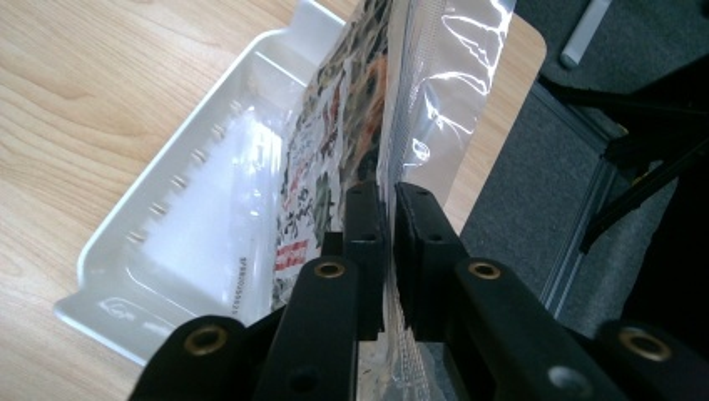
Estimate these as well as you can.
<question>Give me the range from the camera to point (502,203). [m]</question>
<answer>Seen from the camera, point (502,203) lies at a depth of 1.027 metres.</answer>
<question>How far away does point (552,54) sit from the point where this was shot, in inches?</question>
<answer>The distance from the camera to point (552,54) is 46.6 inches.</answer>
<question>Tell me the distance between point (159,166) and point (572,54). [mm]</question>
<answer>The distance of point (159,166) from point (572,54) is about 1333 millimetres.</answer>
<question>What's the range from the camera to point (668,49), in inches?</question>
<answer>Point (668,49) sits 52.6 inches from the camera.</answer>
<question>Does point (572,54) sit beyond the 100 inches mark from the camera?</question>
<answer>no</answer>
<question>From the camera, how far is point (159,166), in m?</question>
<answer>The depth of point (159,166) is 0.243 metres.</answer>
